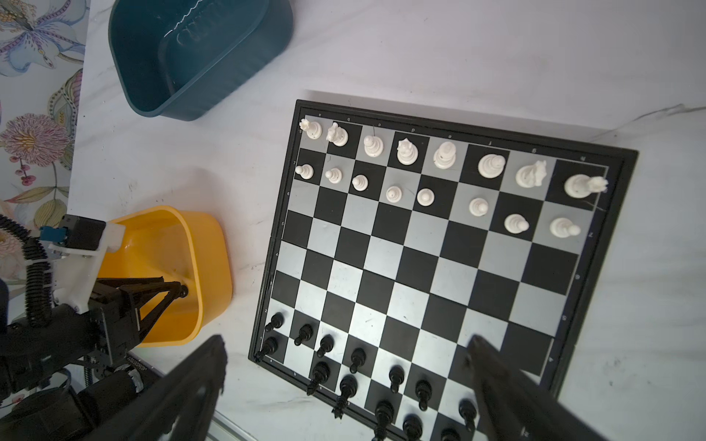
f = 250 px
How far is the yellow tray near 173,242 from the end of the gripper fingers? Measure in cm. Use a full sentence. The separation between the fingertips and the yellow tray near 173,242 measures 39.9 centimetres.
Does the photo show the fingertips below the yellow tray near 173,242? Yes.
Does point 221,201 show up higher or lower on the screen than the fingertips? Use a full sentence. In the picture, point 221,201 appears higher than the fingertips.
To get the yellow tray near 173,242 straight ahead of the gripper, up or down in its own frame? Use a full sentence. In the end effector's frame, the vertical direction toward the yellow tray near 173,242 is down.
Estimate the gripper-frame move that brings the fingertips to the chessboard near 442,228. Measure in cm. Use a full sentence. The TCP reaches the chessboard near 442,228 after a tool-frame translation of 10.0 centimetres right, 3.9 centimetres down and 14.7 centimetres forward.
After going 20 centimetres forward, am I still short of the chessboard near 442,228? No.
